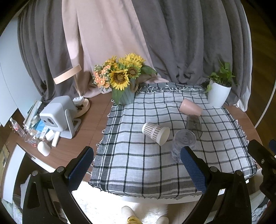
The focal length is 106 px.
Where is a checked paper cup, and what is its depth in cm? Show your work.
Pixel: (155, 133)
Endpoints: (141, 130), (168, 137)
Apparent size = sqrt((168 - 141)^2 + (137 - 130)^2) = 28 px
True size ≈ 10.8 cm
Depth = focal length * true size / apparent size = 106 * 10.8 / 28 = 40.9 cm
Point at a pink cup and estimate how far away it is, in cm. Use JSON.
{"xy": [189, 107], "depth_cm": 45.2}
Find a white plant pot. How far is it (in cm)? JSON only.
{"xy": [218, 94], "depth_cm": 45.0}
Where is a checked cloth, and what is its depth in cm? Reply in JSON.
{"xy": [138, 163], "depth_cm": 35.2}
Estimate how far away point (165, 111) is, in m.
0.54
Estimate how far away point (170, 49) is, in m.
0.48
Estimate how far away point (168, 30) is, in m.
0.42
